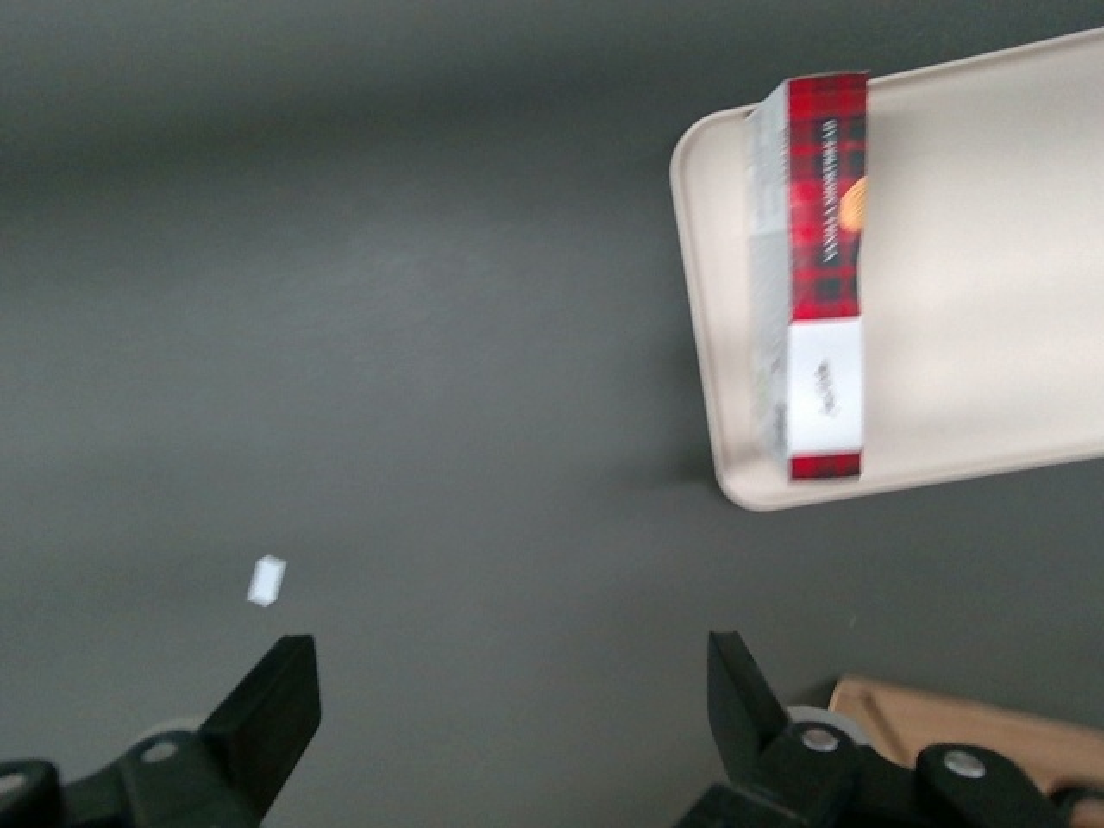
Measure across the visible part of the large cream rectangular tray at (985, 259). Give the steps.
True size ≈ 27.0 cm
Edges: (882, 77), (945, 479)
Apparent size = √((945 − 882)² + (479 − 77)²) = 407 px
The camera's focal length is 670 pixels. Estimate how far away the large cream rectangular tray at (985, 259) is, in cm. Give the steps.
Distance from the camera = focal length × true size ÷ apparent size = 670 × 27.0 ÷ 407 = 44.4 cm
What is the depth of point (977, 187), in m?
0.42
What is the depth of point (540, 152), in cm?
43.5
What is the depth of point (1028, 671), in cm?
49.9
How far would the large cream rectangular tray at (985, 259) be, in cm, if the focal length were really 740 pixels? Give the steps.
Distance from the camera = focal length × true size ÷ apparent size = 740 × 27.0 ÷ 407 = 49.1 cm
